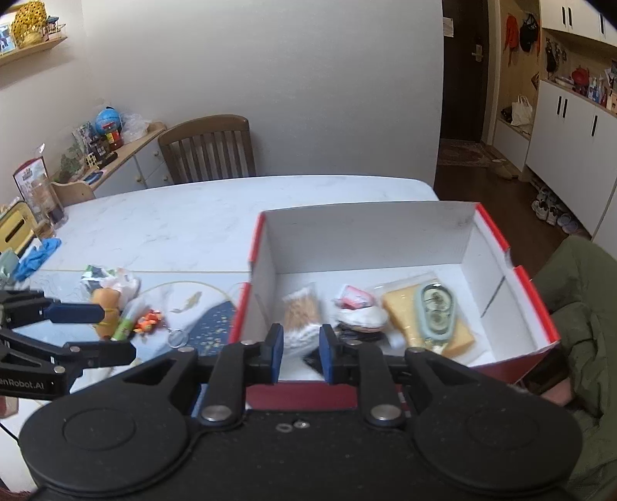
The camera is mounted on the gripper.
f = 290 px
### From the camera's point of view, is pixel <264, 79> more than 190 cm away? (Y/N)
N.

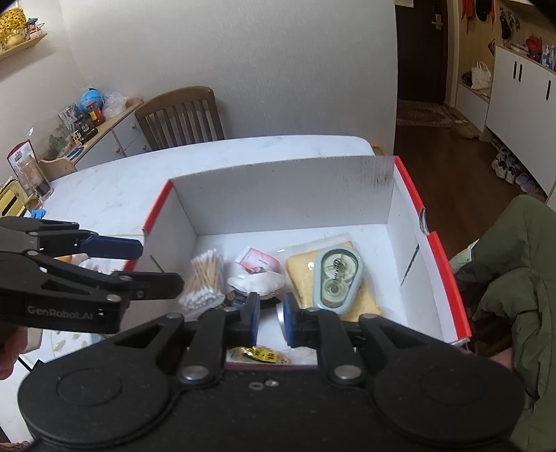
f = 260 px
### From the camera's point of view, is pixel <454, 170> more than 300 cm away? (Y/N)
N.

